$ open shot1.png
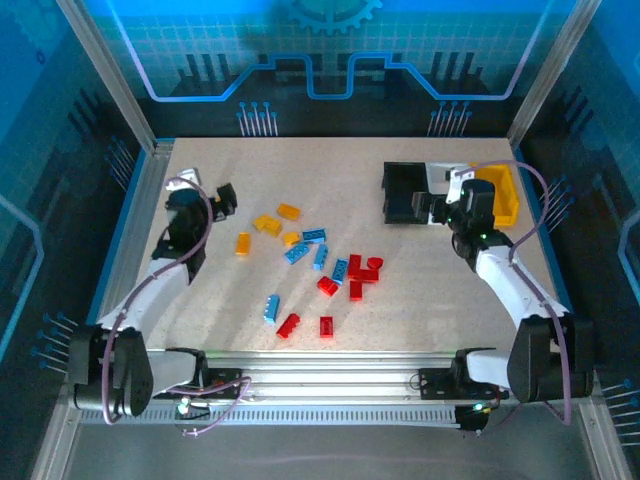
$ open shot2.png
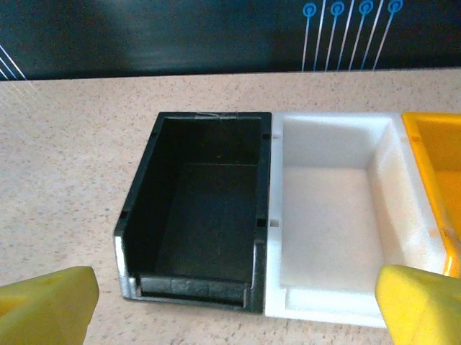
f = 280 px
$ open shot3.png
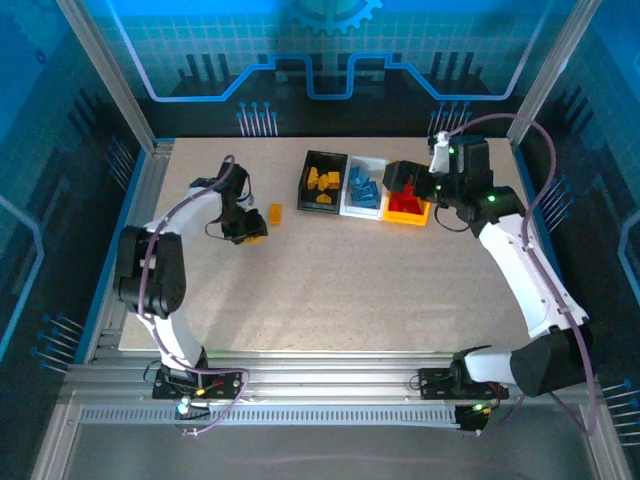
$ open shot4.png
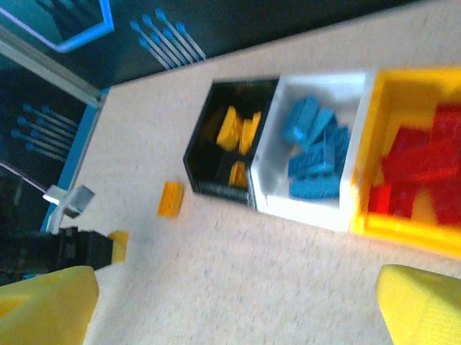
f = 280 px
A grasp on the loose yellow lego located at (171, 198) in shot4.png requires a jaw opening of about 37mm.
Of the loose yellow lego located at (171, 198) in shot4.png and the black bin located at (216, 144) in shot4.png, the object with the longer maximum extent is the black bin.
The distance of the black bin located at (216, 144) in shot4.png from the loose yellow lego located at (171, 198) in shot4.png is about 124mm.
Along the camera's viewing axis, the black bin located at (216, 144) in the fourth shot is 465mm out.
